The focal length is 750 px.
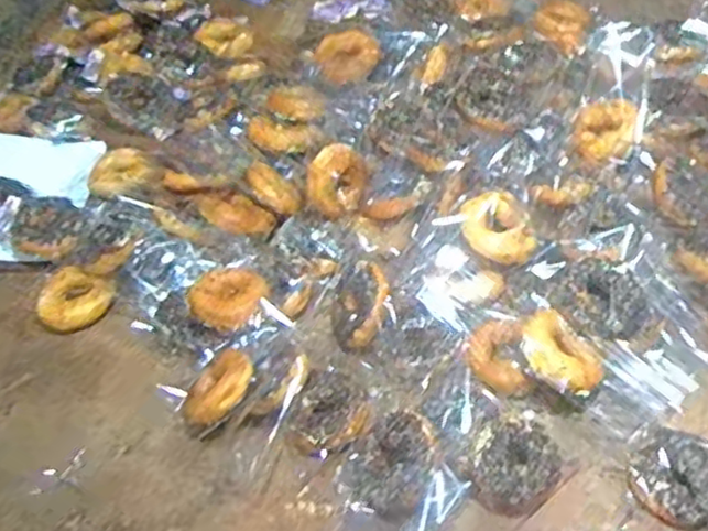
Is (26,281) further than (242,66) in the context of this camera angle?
No

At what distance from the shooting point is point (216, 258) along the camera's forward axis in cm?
87.9

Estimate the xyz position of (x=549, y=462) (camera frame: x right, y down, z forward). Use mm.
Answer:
(182, 183, 691)

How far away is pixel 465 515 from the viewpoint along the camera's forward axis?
67.0 cm

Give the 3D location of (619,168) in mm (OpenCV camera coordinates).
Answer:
(309, -114, 863)

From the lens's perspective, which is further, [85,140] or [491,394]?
[85,140]

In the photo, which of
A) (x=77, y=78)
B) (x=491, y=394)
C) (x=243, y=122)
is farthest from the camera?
(x=77, y=78)

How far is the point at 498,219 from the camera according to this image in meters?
0.835

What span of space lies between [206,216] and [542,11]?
0.638m

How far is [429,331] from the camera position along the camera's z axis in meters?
0.804

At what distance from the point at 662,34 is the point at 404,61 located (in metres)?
0.395

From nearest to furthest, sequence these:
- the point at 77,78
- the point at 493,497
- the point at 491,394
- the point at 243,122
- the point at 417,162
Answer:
the point at 493,497 → the point at 491,394 → the point at 417,162 → the point at 243,122 → the point at 77,78

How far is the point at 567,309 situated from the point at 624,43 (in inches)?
21.56

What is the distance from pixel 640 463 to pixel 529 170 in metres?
0.377

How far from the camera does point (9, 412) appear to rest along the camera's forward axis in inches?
33.34

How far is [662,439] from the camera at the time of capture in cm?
69.2

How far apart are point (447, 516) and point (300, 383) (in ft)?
0.630

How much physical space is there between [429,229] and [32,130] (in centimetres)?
65.8

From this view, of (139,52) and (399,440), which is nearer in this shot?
(399,440)

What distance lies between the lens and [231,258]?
0.869m

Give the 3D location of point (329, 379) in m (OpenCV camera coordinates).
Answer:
(-0.025, 0.118, 0.780)

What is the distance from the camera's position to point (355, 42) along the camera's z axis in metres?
1.098

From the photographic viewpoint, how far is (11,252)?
98.8 cm
